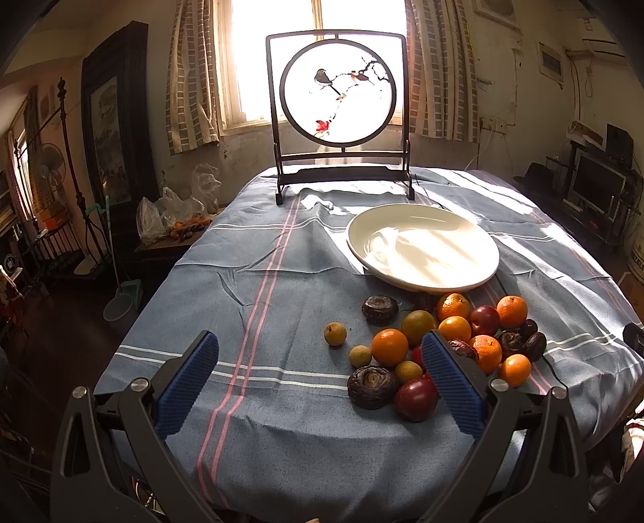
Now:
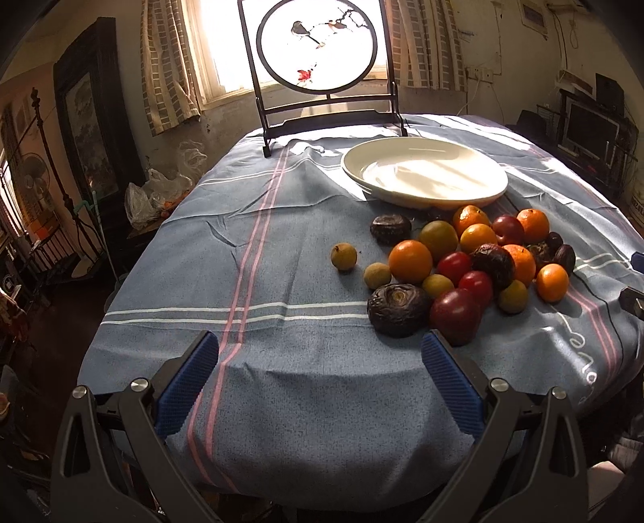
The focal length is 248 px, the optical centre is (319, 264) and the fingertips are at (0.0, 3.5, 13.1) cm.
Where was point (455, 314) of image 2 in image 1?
[415, 399]
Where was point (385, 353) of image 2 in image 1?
[355, 421]
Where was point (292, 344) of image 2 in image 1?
[284, 405]
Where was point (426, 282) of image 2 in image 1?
[399, 367]
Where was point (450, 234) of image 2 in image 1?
[429, 324]
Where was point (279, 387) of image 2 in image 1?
[272, 438]
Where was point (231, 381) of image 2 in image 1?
[234, 428]
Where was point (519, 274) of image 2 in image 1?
[483, 365]
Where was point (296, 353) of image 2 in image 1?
[286, 413]
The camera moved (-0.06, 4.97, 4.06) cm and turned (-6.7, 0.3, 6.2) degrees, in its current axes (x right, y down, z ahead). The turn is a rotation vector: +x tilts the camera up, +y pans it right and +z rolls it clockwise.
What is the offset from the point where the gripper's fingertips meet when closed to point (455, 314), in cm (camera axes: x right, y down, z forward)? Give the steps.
In image 1: (415, 399)
Lens distortion: too large to triangulate
Depth ≈ 13.7 cm
Right of the camera ≈ 8.5 cm
Down from the camera ≈ 3.2 cm
Offset = (right, down, depth) - fingertips = (8.5, 3.2, 13.7) - (0.0, 3.5, 13.1) = (8.5, -0.3, 0.6) cm
If I closed now, would that point be between the fingertips? no
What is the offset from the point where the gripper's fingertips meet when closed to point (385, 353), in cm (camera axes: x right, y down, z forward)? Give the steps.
In image 1: (355, 421)
Lens distortion: too large to triangulate
Depth ≈ 15.3 cm
Right of the camera ≈ 4.4 cm
Down from the camera ≈ 5.9 cm
Offset = (right, down, depth) - fingertips = (4.4, 5.9, 15.3) - (0.0, 3.5, 13.1) = (4.4, 2.4, 2.2) cm
If I closed now, would that point be between the fingertips? no
